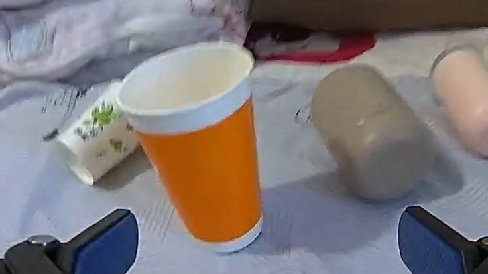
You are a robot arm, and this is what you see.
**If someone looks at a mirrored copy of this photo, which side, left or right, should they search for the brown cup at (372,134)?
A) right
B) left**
B

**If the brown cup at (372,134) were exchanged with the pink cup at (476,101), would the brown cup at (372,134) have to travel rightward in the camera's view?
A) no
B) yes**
B

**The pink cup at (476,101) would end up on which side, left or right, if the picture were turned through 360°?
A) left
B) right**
B

